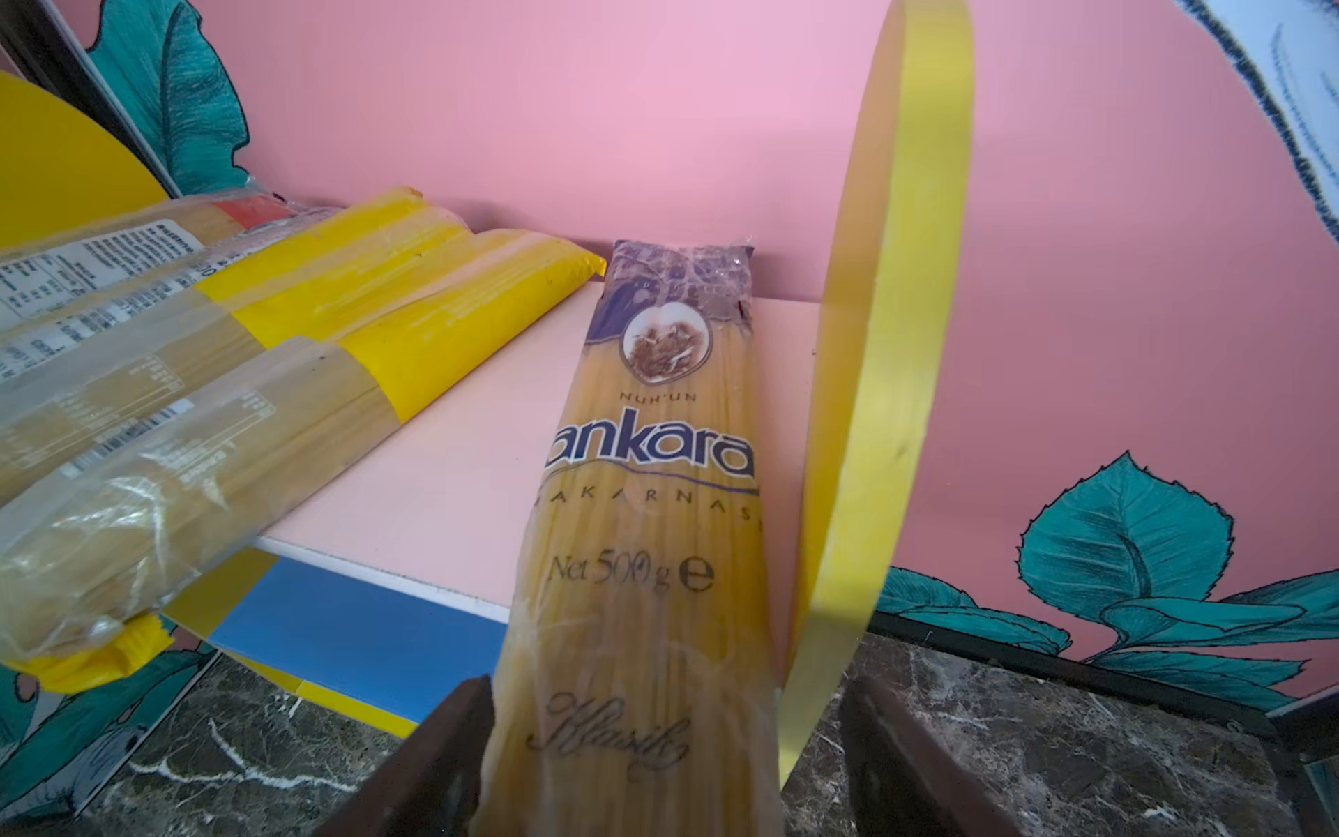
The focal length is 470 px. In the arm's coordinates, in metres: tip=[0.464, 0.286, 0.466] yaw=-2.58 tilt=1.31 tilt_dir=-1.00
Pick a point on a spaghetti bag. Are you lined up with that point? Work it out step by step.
Spaghetti bag: at (634, 734)
Where the gripper would land, going straight down: (660, 710)
Offset right in the image ≈ -0.005 m
Offset up in the image ≈ -0.004 m
Image right, in the arm's axes = (cos(yaw), sin(yaw)) = (cos(-2.58), sin(-2.58)) = (-0.846, -0.533)
Image up, in the arm's axes = (-sin(yaw), cos(yaw)) = (0.533, -0.846)
Move = offset right * image right + offset up * image up = -0.005 * (-0.846, -0.533) + (-0.004) * (0.533, -0.846) = (0.002, 0.006) m
New position = tip + move = (0.464, 0.286) + (0.002, 0.006) = (0.466, 0.292) m
Length of the move = sqrt(0.002^2 + 0.006^2) = 0.006 m
Lined up (within 0.02 m)? 0.006 < 0.02, so yes
